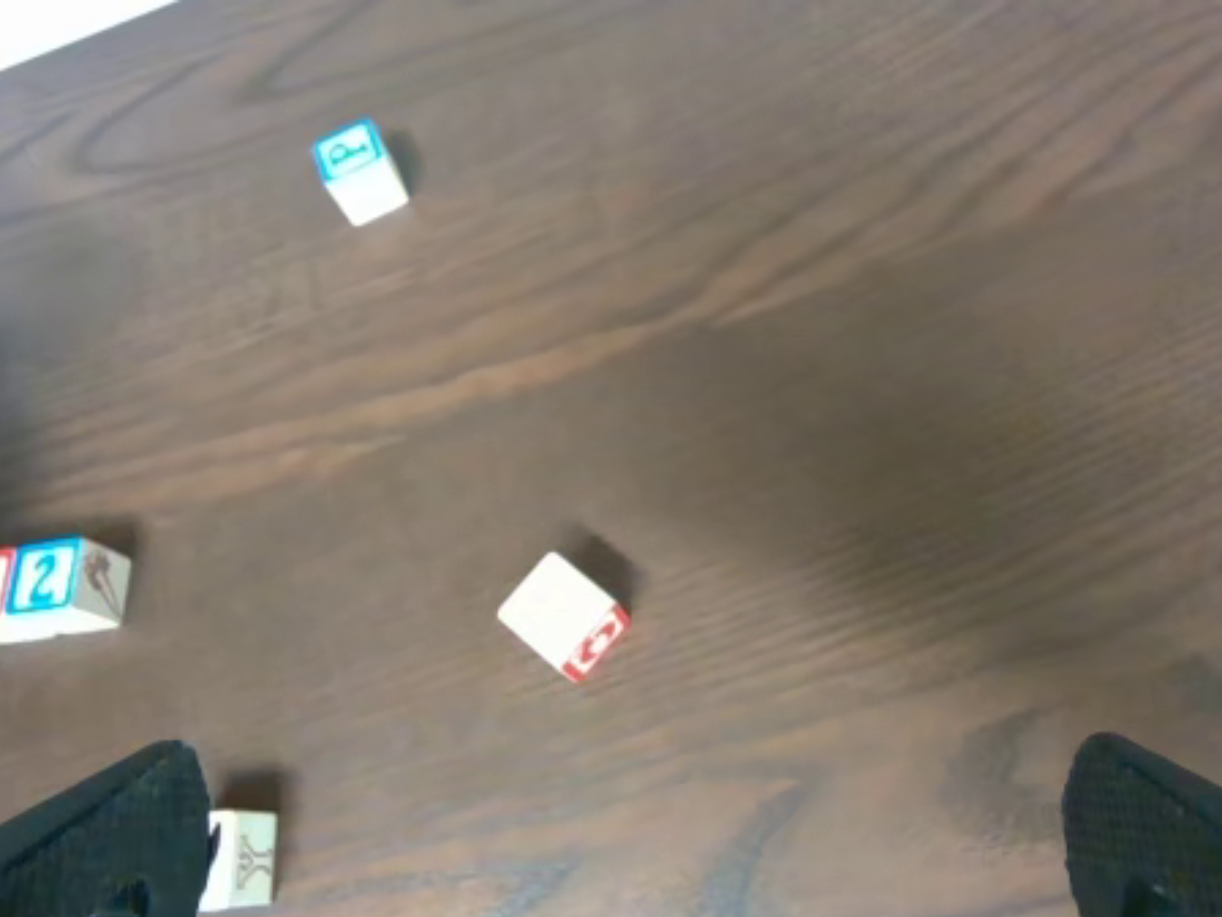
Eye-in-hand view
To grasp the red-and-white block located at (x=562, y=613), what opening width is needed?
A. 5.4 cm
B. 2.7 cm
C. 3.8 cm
C
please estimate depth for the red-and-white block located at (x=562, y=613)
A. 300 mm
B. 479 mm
A
